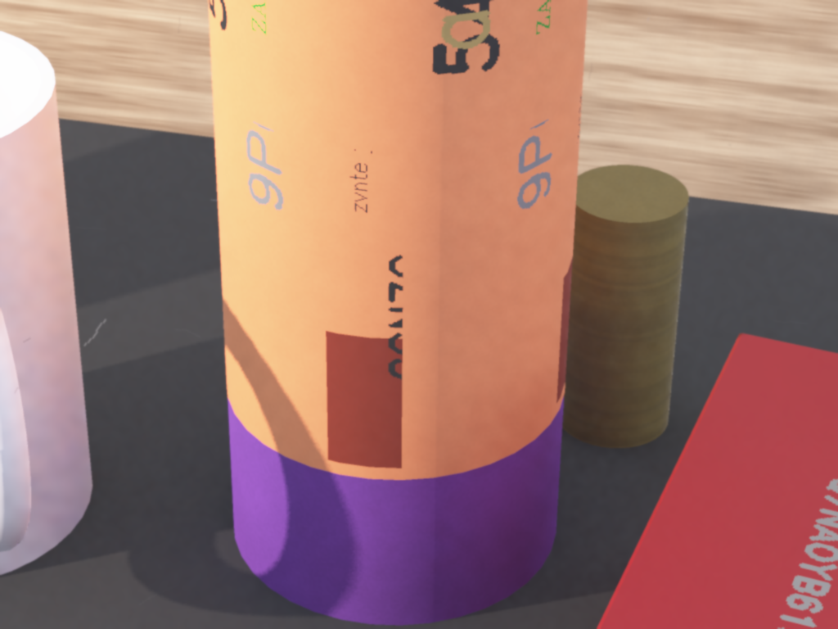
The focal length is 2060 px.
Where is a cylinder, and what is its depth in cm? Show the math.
Pixel: (623, 304)
Endpoints: (617, 447), (634, 166)
Apparent size = √((634 − 617)² + (447 − 166)²) = 282 px
True size ≈ 7.0 cm
Distance from the camera = focal length × true size ÷ apparent size = 2060 × 7.0 ÷ 282 = 51.1 cm
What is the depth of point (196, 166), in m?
0.631
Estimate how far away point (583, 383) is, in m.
0.503
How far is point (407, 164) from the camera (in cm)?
39.1
